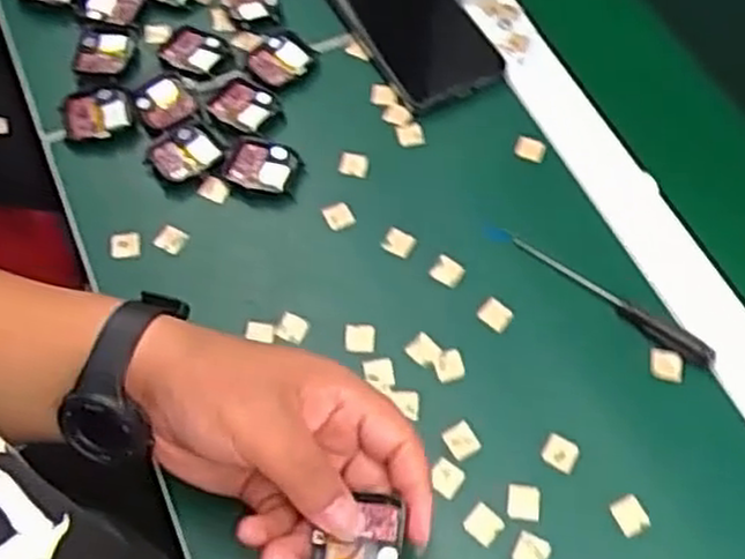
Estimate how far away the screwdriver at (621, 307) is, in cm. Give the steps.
Opposite edges: (491, 235), (715, 357)
Physical size parallel to the image plane: about 15.0 cm
Size in the image = sqrt((715 - 491)^2 + (357 - 235)^2) = 255 px
Focal length: about 870 px
Distance = focal length * physical size / size in the image = 870 * 15.0 / 255 = 51.2 cm
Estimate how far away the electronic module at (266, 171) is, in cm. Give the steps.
Opposite edges: (221, 167), (302, 167)
Physical size parallel to the image plane: about 5.1 cm
Size in the image = 302 - 221 = 81 px
Distance = focal length * physical size / size in the image = 870 * 5.1 / 81 = 54.8 cm
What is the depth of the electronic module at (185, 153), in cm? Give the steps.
Opposite edges: (154, 173), (214, 136)
Physical size parallel to the image plane: about 4.5 cm
Size in the image = sqrt((214 - 154)^2 + (173 - 136)^2) = 70 px
Distance = focal length * physical size / size in the image = 870 * 4.5 / 70 = 55.9 cm
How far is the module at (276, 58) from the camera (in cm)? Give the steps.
Opposite edges: (258, 82), (301, 41)
Physical size parallel to the image plane: about 4.1 cm
Size in the image = sqrt((301 - 258)^2 + (82 - 41)^2) = 59 px
Distance = focal length * physical size / size in the image = 870 * 4.1 / 59 = 60.5 cm
